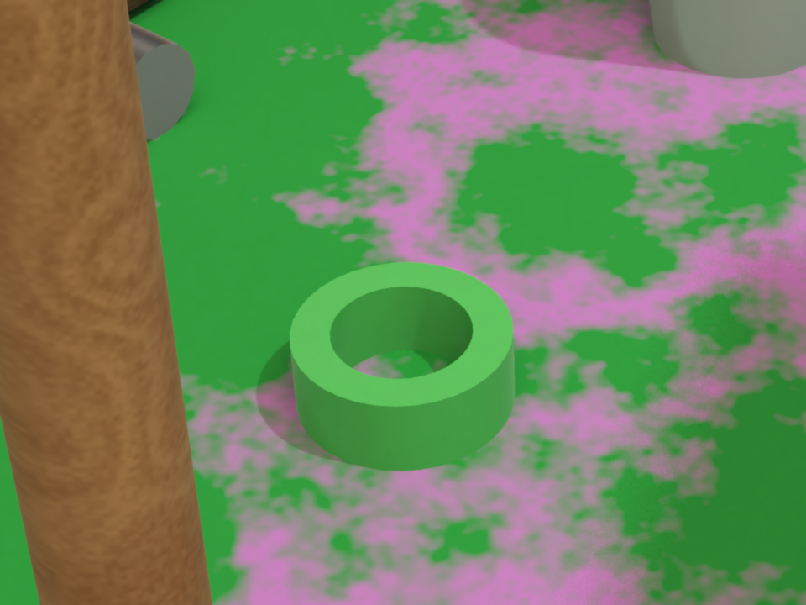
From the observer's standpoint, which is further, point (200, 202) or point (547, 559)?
point (200, 202)

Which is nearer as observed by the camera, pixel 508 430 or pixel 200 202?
pixel 508 430

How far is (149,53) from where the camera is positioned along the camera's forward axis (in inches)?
23.51

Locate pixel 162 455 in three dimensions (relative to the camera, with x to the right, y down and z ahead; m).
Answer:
(-0.028, 0.017, 0.266)

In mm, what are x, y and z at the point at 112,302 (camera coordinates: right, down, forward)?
(-31, 0, 248)

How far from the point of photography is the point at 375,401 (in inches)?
19.64

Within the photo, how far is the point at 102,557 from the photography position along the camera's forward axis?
0.27 metres

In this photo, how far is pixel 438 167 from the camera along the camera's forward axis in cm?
59.6

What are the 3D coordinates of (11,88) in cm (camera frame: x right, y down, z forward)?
(-3.9, -2.1, 22.9)

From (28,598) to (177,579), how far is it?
21.5 centimetres

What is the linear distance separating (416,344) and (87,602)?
0.881ft

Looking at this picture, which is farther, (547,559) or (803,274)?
(803,274)

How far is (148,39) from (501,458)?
16.2cm

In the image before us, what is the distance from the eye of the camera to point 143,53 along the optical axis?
596 millimetres

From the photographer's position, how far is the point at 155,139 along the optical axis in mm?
612

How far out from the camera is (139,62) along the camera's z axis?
596 millimetres

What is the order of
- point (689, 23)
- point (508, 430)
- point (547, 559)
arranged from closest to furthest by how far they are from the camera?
1. point (547, 559)
2. point (508, 430)
3. point (689, 23)

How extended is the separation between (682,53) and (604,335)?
11.5 centimetres

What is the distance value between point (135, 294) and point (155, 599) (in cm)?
4.5

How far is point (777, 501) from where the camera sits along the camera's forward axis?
0.50 m

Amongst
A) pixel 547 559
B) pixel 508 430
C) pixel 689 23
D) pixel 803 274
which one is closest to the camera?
pixel 547 559

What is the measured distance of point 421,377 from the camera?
0.50 m
